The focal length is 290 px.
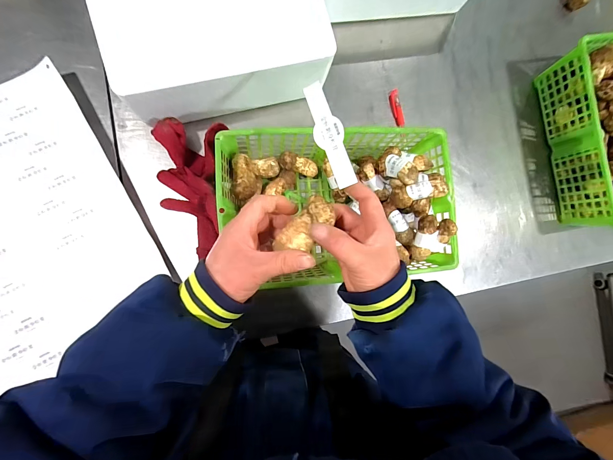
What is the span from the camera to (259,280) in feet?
0.835

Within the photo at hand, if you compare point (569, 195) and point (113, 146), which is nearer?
point (113, 146)

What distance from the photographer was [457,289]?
0.573 meters

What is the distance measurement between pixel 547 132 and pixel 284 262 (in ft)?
2.048

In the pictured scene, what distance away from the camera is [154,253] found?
17.73 inches

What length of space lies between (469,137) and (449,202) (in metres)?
0.201

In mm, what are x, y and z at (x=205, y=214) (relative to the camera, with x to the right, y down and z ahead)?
(-163, -24, 462)

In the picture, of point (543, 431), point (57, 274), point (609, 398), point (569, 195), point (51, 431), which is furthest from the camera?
point (609, 398)

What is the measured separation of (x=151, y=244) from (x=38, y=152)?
216 mm

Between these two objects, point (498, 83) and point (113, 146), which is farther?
point (498, 83)

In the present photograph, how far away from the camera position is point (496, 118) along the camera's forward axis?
0.556 m

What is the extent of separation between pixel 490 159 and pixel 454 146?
0.075 meters

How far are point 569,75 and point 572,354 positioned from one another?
4.780ft

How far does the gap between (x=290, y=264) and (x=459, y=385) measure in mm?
173

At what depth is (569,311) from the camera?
1.358 metres

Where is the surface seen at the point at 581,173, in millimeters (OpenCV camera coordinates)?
(497, -103, 517)

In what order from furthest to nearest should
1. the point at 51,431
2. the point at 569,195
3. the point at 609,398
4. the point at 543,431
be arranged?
the point at 609,398 > the point at 569,195 > the point at 543,431 > the point at 51,431

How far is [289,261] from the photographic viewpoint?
25.7 centimetres

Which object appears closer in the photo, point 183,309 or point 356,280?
point 183,309

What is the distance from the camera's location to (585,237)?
1.877ft

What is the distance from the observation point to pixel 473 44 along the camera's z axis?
0.558m

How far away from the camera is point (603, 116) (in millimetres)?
488

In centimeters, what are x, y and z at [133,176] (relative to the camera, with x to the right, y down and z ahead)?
(-28.8, -9.0, 47.7)
